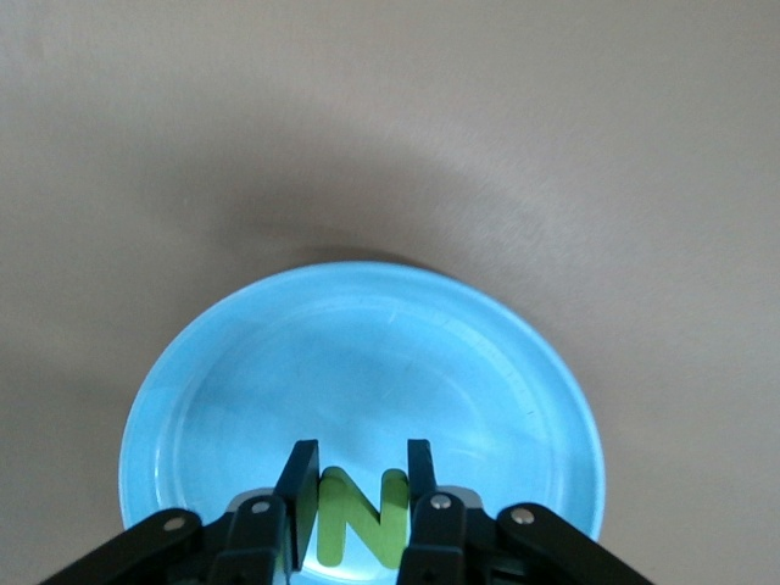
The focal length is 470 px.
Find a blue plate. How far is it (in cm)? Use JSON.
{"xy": [356, 356], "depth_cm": 19.8}
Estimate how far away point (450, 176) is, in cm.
19.1
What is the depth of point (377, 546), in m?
0.150
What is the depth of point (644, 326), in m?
0.202
